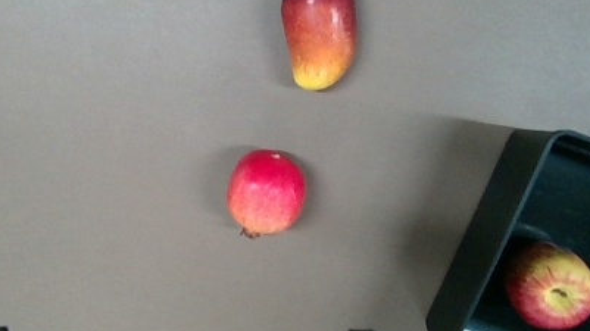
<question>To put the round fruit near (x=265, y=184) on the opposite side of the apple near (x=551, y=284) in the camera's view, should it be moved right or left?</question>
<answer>right</answer>
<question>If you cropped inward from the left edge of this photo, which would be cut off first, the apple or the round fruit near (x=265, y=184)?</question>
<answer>the round fruit</answer>
